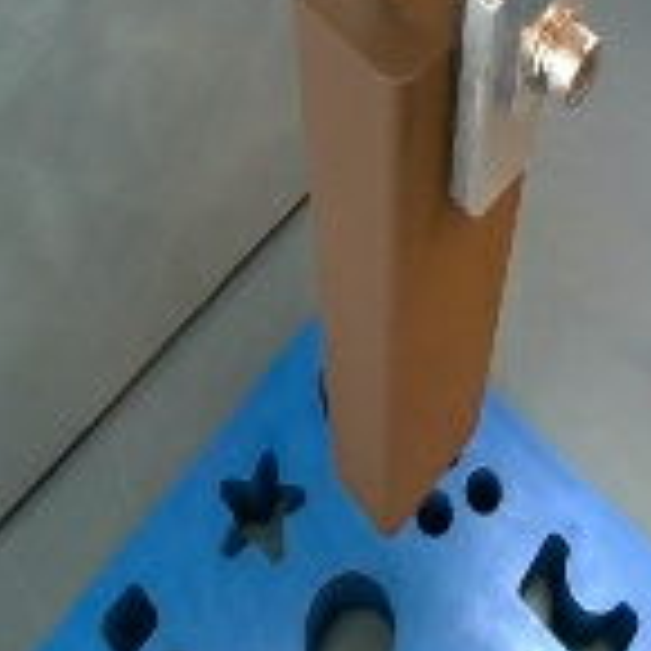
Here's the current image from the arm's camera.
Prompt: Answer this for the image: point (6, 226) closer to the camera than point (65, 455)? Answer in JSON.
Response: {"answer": true}

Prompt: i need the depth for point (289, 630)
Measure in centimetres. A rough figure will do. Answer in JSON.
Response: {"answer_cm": 34}

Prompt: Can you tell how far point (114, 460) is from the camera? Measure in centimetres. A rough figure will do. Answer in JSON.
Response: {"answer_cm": 44}

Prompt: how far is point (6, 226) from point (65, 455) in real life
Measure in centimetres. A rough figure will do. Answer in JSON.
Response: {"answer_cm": 12}

